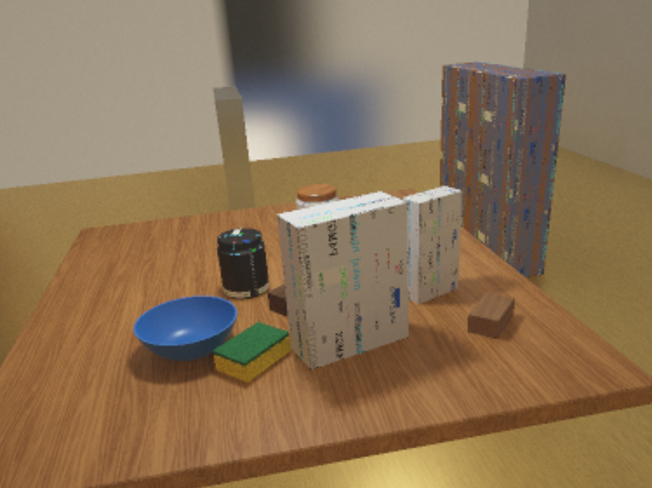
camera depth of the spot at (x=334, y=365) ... 0.773 m
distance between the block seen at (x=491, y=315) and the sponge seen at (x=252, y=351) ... 0.342 m
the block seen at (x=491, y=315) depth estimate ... 0.814 m
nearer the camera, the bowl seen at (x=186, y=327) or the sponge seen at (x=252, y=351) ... the sponge
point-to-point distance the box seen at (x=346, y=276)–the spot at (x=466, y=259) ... 0.410 m
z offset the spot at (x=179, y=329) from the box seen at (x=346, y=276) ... 0.128 m
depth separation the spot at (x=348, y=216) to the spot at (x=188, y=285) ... 0.333 m
